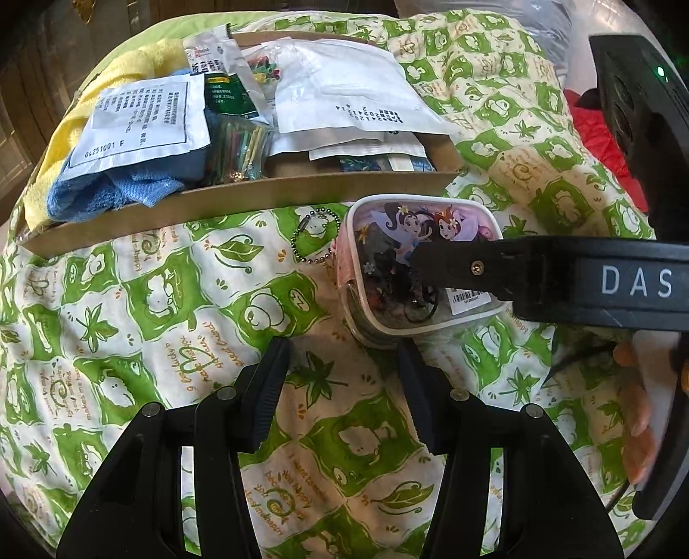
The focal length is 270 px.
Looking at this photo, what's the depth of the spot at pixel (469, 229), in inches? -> 4.9 inches
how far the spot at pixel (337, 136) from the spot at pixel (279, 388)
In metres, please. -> 0.133 metres
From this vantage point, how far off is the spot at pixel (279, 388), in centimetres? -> 9.7 centimetres
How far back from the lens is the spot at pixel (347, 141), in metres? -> 0.137 metres
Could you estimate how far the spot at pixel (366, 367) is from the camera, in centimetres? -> 11.5 centimetres
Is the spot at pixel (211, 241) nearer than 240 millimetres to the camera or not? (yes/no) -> Yes
